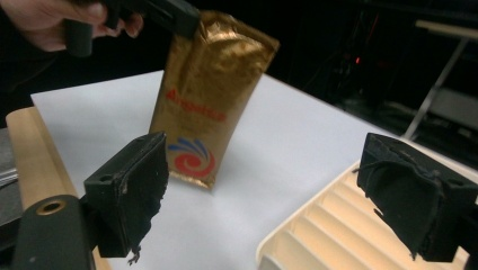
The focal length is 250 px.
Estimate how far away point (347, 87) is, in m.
1.93
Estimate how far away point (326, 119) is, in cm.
50.3
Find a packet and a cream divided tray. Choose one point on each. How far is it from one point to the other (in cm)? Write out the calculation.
Packet: pixel (218, 63), depth: about 21.3 cm
Cream divided tray: pixel (334, 236), depth: about 22.9 cm
Gap across the image: about 19.1 cm
Depth gap = 22.9 - 21.3 = 1.6 cm
Straight-line distance = sqrt(gap across the image^2 + depth gap^2) = sqrt(19.1^2 + 1.6^2) = 19.2 cm
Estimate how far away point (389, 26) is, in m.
1.72
